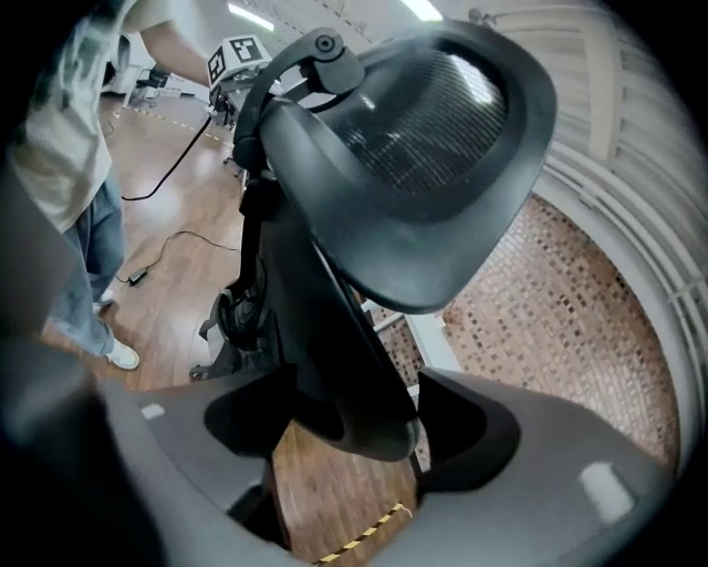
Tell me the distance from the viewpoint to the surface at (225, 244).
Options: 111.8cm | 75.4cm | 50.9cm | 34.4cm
111.8cm
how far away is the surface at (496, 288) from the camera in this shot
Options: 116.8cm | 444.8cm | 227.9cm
116.8cm
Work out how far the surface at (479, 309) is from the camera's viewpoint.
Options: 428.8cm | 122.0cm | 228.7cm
122.0cm
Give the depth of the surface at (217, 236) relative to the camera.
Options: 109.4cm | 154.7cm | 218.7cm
109.4cm
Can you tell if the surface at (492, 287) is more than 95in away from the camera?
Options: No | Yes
No
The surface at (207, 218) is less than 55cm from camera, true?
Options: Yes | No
No
